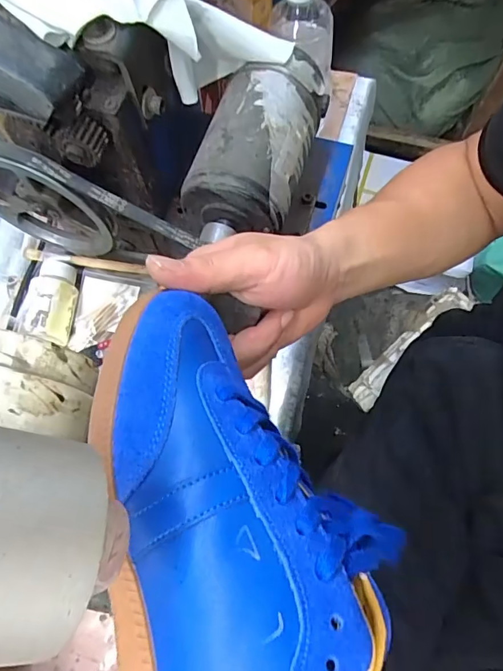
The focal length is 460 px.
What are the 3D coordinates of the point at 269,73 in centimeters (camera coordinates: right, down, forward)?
(1.5, -21.4, 37.6)

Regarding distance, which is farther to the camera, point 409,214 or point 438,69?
point 438,69

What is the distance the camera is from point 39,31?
294mm

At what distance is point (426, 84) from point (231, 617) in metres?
1.406

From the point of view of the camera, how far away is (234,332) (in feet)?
0.909

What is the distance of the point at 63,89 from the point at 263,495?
267 millimetres

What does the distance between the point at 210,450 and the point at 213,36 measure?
32.7cm

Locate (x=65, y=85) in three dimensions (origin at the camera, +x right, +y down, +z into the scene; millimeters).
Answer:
(-114, -153, 282)

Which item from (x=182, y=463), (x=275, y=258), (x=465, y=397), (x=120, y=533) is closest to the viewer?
(x=120, y=533)

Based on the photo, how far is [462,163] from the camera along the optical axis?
1.266 feet

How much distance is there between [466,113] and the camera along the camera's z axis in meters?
1.275

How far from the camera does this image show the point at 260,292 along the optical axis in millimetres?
254

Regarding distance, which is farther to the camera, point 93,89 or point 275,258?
point 93,89

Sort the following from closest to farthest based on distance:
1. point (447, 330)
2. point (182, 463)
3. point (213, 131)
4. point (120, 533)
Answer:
point (120, 533) < point (182, 463) < point (213, 131) < point (447, 330)

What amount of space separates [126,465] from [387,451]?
32.6 cm

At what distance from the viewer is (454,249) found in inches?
15.13

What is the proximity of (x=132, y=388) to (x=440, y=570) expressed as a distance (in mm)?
368

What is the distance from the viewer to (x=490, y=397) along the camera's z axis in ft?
1.311

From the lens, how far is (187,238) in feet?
1.126

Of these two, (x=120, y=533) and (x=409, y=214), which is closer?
(x=120, y=533)

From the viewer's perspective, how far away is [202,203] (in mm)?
366

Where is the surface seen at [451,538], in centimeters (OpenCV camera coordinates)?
(18.1, 18.4, 41.1)

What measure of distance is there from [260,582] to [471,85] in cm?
142.6
